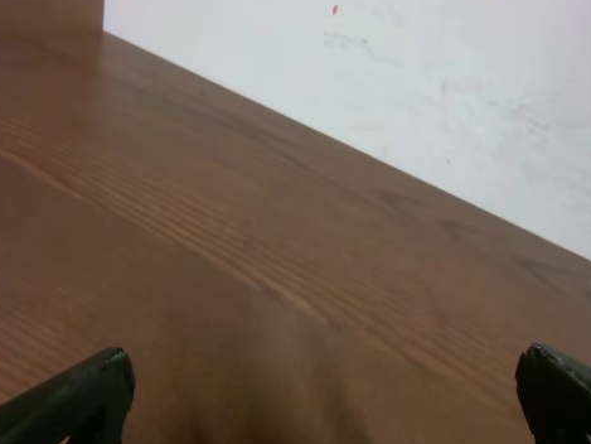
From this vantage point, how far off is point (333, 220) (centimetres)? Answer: 45.4 cm
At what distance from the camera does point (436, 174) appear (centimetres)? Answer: 60.2 cm
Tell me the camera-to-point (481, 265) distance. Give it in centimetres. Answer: 47.4 cm
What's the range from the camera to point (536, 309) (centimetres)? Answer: 43.4 cm
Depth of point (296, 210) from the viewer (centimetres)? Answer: 44.8 cm
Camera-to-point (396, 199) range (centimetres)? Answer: 53.8 cm
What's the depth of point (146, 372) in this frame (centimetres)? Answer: 25.7 cm
